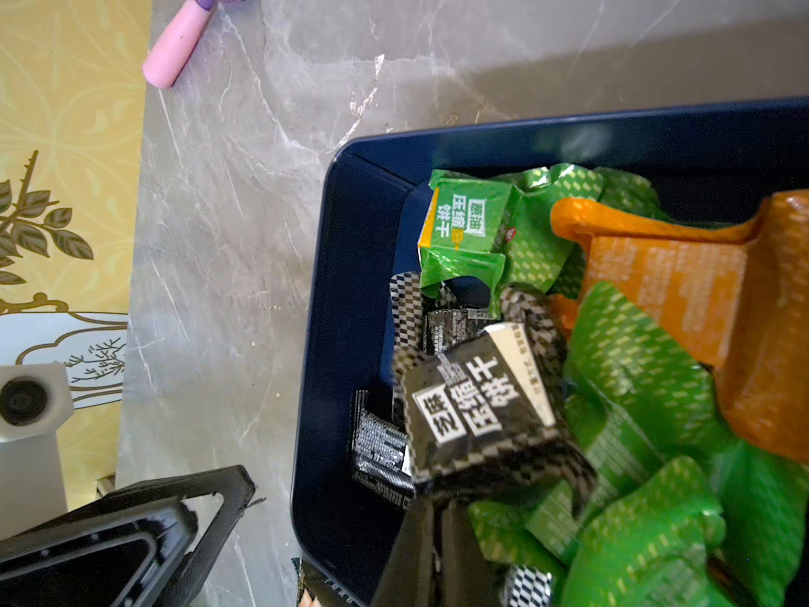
aligned with the dark navy shallow storage box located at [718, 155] within 50 mm? Answer in JSON.
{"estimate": false}

How far must the jaws travel forward to reach the level of the dark navy shallow storage box, in millimetres? Answer in JSON.
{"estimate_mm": 58}

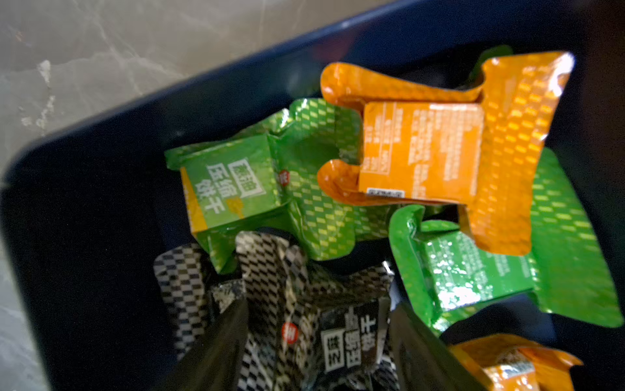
How far must the jaws travel forward to reach the level of the green packet located at [250, 186], in millimetres? Answer in JSON.
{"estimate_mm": 20}

